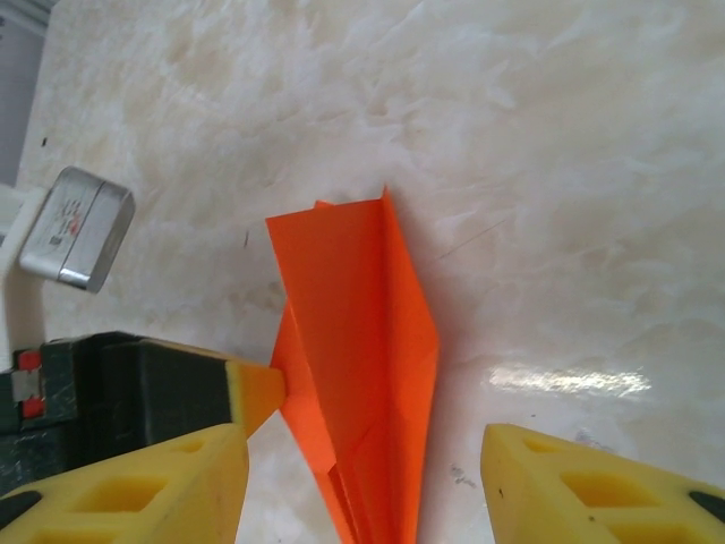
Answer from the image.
**Question:** 6 inches forward along the gripper axis — would that still leave it short of the orange paper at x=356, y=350?
A: No
B: Yes
**Answer:** A

